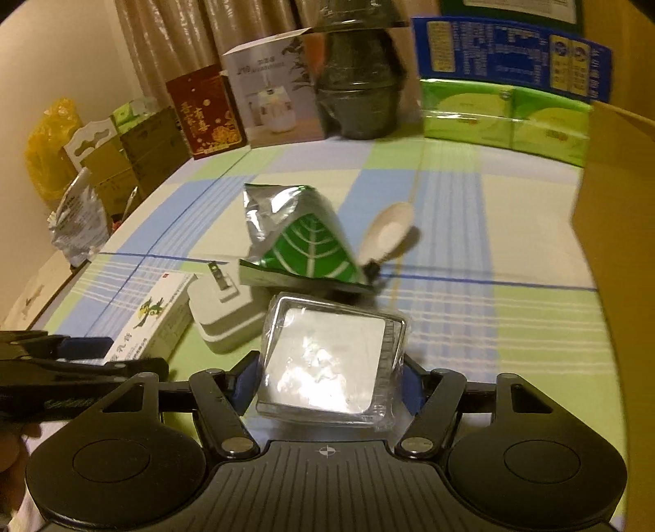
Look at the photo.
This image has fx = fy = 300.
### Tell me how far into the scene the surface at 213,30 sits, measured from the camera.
103.0 centimeters

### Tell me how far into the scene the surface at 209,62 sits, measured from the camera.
114.1 centimeters

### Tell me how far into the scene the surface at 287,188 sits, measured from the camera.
26.0 centimeters

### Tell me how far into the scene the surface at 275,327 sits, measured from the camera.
13.5 centimeters

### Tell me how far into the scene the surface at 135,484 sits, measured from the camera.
3.9 centimeters

